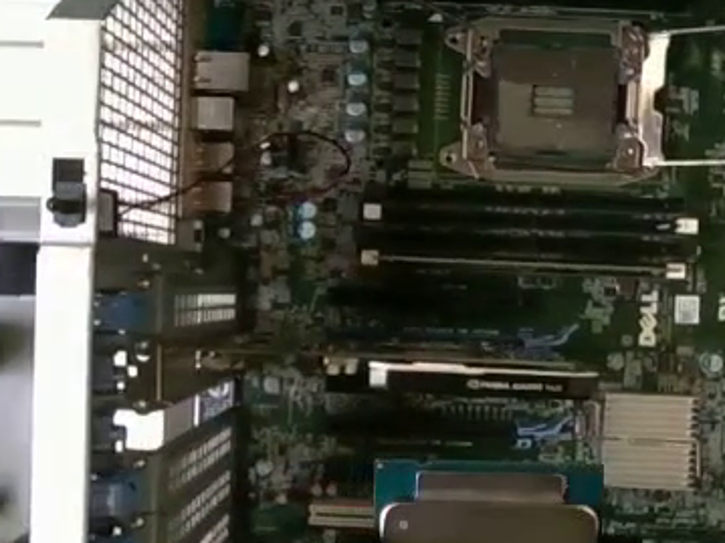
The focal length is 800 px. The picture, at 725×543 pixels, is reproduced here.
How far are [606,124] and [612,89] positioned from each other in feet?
0.053

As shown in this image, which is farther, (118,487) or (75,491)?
(118,487)

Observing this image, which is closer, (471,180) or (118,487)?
(118,487)

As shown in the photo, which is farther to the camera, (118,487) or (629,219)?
(629,219)

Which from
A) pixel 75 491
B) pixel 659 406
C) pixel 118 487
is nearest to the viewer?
pixel 75 491

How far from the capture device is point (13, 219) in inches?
16.41

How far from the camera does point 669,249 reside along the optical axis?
1.190 ft

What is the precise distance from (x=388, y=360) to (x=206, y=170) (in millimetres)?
128

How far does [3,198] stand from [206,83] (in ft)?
0.449

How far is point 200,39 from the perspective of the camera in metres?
0.366

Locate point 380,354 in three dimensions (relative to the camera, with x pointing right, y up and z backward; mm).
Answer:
(7, -33, -312)

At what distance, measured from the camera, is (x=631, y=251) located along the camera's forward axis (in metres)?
0.368

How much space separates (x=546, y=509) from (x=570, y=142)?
252mm

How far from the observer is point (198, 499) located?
0.326 meters

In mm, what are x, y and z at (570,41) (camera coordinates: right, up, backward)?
(98, 108, -373)

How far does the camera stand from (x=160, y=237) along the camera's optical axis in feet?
1.092

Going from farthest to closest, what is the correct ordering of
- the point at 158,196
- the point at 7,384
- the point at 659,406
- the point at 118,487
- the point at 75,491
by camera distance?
the point at 7,384, the point at 659,406, the point at 158,196, the point at 118,487, the point at 75,491

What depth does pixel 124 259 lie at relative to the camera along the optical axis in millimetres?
291

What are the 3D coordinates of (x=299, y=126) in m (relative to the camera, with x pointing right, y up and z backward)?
(-0.029, 0.068, -0.382)

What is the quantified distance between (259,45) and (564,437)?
234 mm

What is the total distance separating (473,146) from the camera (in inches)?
14.63

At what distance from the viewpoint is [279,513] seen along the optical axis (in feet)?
1.247

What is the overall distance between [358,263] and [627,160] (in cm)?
13.3
